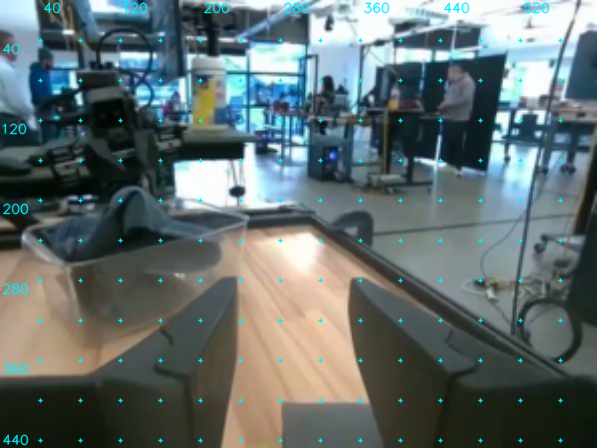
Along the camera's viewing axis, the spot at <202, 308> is 0.08 meters out.
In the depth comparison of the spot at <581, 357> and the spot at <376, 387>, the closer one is the spot at <376, 387>.
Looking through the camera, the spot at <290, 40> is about 5.62 meters away.
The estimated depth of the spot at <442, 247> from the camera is 3.22 meters.
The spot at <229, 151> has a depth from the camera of 1.15 meters.
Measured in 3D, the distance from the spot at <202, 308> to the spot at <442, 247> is 3.34 meters.
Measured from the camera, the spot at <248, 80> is 5.49 meters away.
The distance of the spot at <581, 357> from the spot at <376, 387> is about 2.22 meters.
